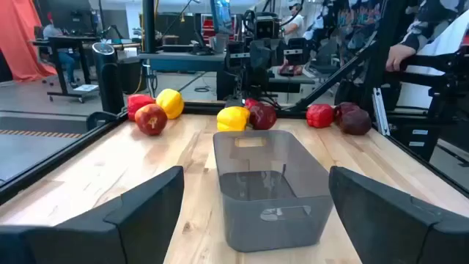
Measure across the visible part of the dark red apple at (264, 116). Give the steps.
Actual size ≈ 6.8 cm
Opposite edges: (250, 116), (275, 116)
Size in the image = 275 - 250 = 25 px
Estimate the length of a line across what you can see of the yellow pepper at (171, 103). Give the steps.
Actual size ≈ 8.7 cm
Opposite edges: (161, 91), (180, 113)
Size in the image = √((180 - 161)² + (113 - 91)²) = 29 px
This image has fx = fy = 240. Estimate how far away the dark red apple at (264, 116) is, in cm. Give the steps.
Depth = focal length × actual size / size in the image = 240 × 6.8 / 25 = 65.3 cm
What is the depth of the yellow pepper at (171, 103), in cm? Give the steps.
Depth = focal length × actual size / size in the image = 240 × 8.7 / 29 = 72.0 cm
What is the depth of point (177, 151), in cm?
52.3
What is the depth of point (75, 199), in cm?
36.0
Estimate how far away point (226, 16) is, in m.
1.208
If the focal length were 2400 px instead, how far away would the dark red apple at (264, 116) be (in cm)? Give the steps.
Depth = focal length × actual size / size in the image = 2400 × 6.8 / 25 = 652.8 cm
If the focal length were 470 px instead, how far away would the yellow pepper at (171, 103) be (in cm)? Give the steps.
Depth = focal length × actual size / size in the image = 470 × 8.7 / 29 = 141.0 cm
